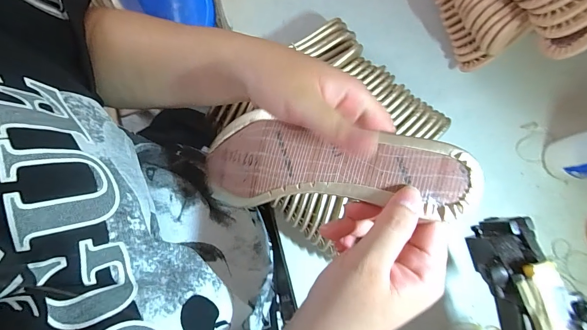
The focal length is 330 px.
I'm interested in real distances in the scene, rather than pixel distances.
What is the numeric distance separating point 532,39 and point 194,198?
1.640 feet

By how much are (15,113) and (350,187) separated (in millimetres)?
202

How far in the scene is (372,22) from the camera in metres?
0.49

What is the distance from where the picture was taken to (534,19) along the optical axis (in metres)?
0.33

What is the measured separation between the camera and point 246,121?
10.50 inches

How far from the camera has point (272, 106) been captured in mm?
231

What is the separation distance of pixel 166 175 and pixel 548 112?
0.50 metres

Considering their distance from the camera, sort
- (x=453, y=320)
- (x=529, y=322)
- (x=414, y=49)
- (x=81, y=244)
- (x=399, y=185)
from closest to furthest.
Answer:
1. (x=81, y=244)
2. (x=399, y=185)
3. (x=529, y=322)
4. (x=453, y=320)
5. (x=414, y=49)

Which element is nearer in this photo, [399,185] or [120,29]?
[399,185]

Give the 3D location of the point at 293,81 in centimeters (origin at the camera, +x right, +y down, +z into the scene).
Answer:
(0.0, -5.6, 21.8)

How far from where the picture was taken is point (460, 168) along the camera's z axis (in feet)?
0.69

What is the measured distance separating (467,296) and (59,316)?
0.43 metres

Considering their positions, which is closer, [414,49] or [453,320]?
[453,320]

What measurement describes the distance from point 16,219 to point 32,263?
27 millimetres

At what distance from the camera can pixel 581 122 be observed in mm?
443

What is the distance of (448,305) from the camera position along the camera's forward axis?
41.2 cm

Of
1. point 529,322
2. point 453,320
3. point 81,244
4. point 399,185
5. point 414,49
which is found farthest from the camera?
point 414,49

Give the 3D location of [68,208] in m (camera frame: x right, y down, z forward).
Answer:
(-0.125, 0.024, 0.181)

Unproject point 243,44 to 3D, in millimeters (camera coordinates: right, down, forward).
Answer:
(-37, -91, 245)

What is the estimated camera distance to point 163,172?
307mm

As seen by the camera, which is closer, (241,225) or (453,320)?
(241,225)

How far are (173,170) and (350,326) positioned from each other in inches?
8.39

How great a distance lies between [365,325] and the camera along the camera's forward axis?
0.642ft
